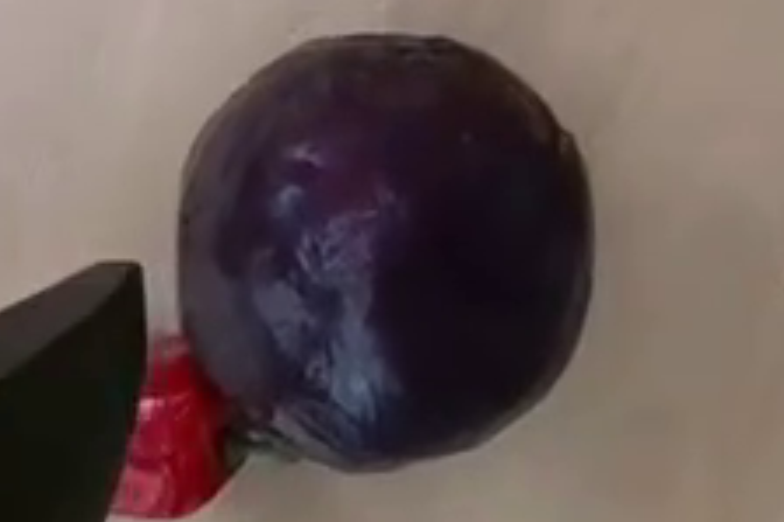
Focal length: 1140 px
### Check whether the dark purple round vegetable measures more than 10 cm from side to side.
no

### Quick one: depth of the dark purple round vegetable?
15.6 cm

